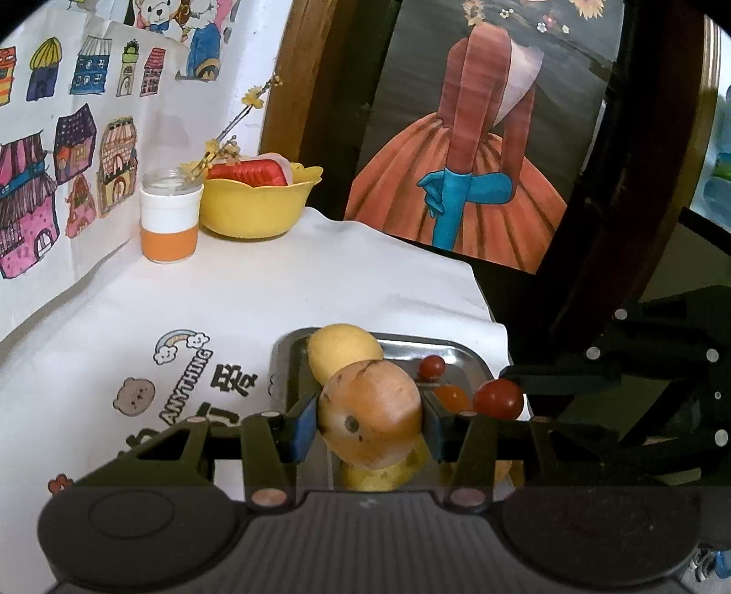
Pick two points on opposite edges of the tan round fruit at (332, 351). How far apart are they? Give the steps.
True size: about 5.3 cm
Endpoints: (308, 362), (370, 335)
Size in pixels = sqrt((370 - 308)^2 + (362 - 335)^2) = 68 px
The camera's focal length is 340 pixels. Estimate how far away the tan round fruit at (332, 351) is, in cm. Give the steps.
Distance = focal length * true size / size in pixels = 340 * 5.3 / 68 = 26.5 cm
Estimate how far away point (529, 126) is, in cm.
70.3
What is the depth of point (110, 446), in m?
0.173
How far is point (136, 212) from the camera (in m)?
0.339
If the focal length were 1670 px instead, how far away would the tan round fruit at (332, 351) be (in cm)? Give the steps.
Distance = focal length * true size / size in pixels = 1670 * 5.3 / 68 = 130.2 cm
